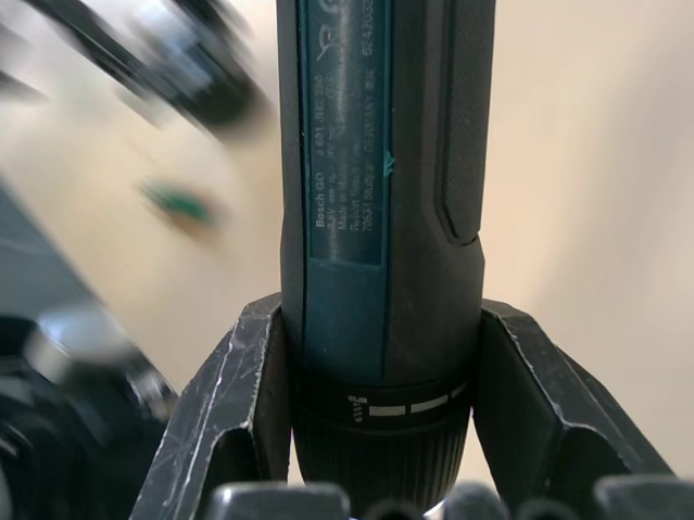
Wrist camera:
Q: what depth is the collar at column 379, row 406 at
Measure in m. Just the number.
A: 0.073
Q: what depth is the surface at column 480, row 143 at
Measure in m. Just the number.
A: 0.067
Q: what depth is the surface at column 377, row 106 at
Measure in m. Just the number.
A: 0.061
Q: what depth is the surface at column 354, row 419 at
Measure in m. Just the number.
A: 0.075
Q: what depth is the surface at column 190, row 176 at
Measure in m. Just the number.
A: 0.277
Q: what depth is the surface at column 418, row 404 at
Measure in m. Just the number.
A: 0.073
